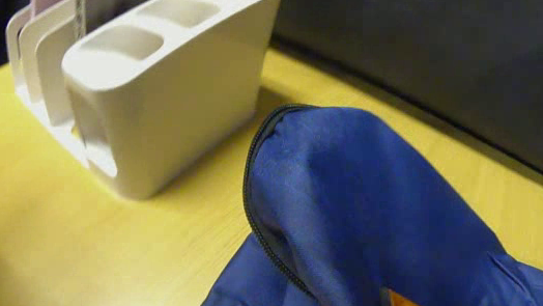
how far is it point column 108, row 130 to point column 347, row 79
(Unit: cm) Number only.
40
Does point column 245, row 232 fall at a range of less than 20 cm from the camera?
no
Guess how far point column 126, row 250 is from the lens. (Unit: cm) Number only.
26
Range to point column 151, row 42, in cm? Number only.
31
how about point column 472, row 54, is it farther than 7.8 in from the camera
yes
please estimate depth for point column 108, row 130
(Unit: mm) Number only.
244
